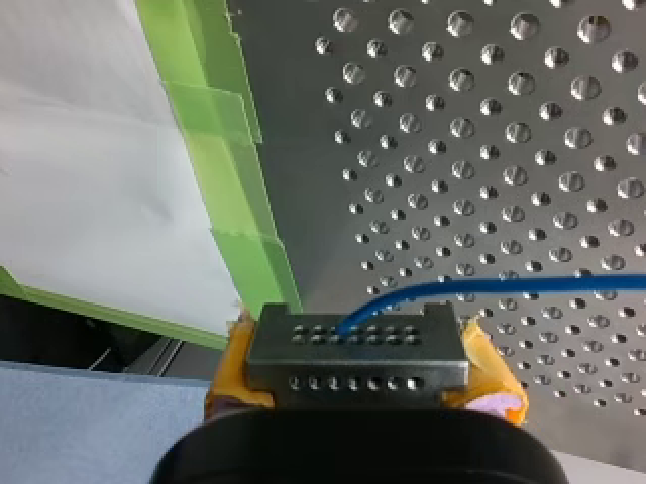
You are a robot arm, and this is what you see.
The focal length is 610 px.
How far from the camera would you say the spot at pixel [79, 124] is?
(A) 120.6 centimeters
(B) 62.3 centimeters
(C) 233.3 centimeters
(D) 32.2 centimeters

D

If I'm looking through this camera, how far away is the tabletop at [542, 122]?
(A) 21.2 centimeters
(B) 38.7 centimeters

A

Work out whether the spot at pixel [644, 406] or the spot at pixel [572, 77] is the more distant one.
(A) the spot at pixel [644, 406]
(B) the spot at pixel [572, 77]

A

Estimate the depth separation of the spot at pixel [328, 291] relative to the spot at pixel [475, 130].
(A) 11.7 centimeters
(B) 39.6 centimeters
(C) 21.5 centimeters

A

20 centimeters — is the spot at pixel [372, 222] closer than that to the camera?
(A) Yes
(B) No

B

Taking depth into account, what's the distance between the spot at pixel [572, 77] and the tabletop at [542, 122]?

2.0 centimeters

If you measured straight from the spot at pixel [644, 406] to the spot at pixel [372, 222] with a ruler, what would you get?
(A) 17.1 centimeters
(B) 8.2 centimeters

A

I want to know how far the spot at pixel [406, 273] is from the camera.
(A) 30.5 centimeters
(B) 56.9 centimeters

A

